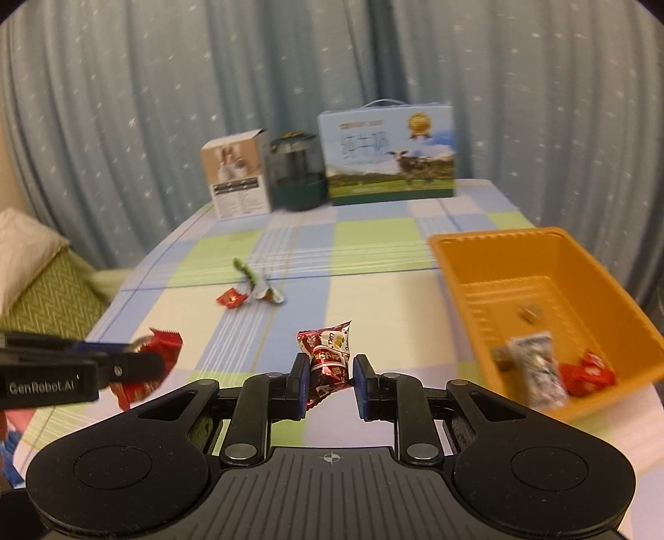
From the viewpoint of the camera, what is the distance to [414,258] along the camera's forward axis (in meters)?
0.46

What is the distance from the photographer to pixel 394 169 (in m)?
0.61

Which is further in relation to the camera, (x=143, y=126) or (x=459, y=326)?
(x=143, y=126)

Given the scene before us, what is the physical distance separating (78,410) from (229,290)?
0.29 meters

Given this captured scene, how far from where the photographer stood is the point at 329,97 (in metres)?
0.66

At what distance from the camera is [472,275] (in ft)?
1.26

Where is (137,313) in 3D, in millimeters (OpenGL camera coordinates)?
(-327, -43, -449)

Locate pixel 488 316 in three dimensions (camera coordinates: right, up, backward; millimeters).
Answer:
(186, -34, -337)

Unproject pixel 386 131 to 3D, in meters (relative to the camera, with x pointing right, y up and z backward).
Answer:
(0.111, 0.316, -0.567)

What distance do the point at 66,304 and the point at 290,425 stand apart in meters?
1.09

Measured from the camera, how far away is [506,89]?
61.6cm

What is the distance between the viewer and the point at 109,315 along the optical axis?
45.4cm

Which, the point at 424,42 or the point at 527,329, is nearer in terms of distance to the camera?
the point at 527,329

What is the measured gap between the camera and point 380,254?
1.580 ft

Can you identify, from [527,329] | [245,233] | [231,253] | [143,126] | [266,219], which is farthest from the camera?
[143,126]

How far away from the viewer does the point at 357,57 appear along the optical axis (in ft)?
1.95

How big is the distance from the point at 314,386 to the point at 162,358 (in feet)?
0.36

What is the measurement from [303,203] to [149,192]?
0.63 meters

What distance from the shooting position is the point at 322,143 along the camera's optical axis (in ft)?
1.94

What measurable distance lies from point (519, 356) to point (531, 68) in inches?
32.11

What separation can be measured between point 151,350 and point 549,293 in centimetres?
44.6

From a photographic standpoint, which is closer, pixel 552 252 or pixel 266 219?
pixel 552 252

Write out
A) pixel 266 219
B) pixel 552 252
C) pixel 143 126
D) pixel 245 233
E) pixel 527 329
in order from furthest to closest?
pixel 143 126 → pixel 266 219 → pixel 245 233 → pixel 552 252 → pixel 527 329
